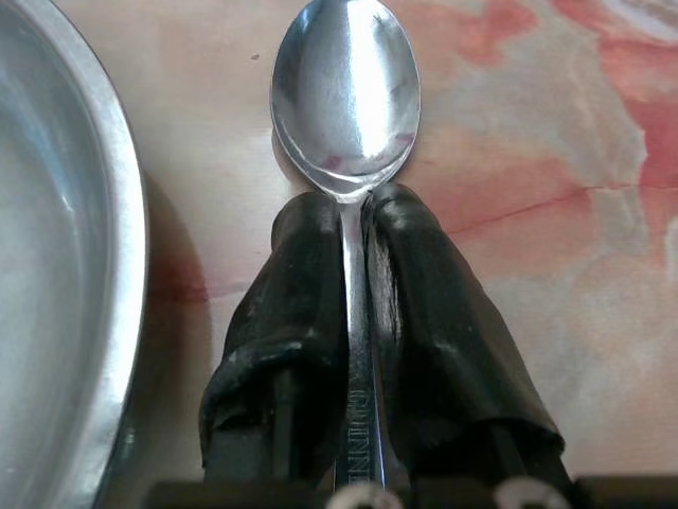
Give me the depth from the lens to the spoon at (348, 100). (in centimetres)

11 cm

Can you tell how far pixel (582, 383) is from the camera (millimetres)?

95 mm

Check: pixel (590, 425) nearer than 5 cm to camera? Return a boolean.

false

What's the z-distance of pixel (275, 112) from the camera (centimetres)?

11 cm

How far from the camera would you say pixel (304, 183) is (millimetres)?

111 mm

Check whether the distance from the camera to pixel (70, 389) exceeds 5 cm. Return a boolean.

true

